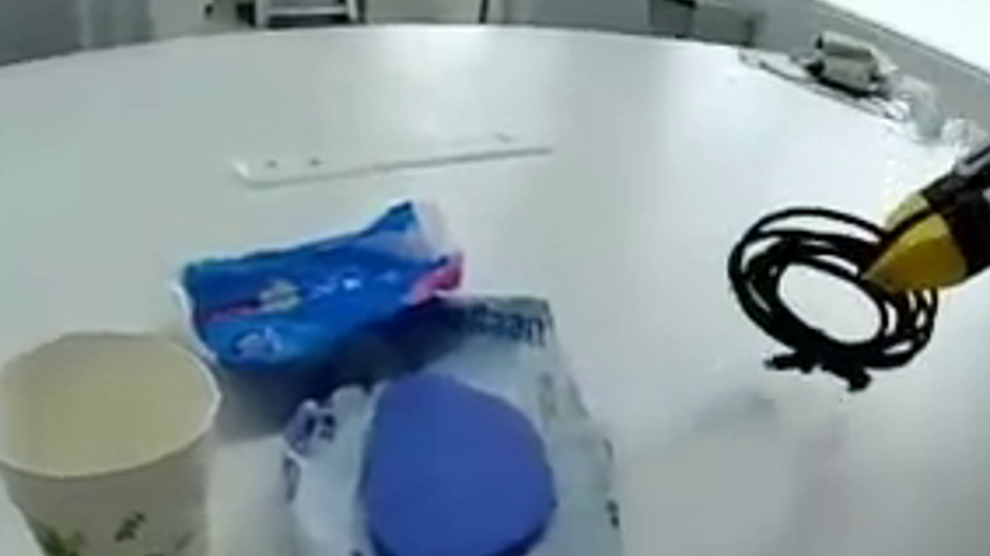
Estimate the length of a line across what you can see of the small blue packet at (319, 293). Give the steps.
Real size ≈ 12.7 cm
Endpoints: (197, 328), (460, 254)
Size in pixels = √((460 - 197)² + (328 - 254)²) = 273 px
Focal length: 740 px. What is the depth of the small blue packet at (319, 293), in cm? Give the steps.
Distance = focal length · real size / size in pixels = 740 · 12.7 / 273 = 34.4 cm
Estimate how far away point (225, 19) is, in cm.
311.3
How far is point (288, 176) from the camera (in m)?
0.536
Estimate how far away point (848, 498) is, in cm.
32.3
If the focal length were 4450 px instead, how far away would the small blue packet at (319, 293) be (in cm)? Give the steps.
Distance = focal length · real size / size in pixels = 4450 · 12.7 / 273 = 207.0 cm
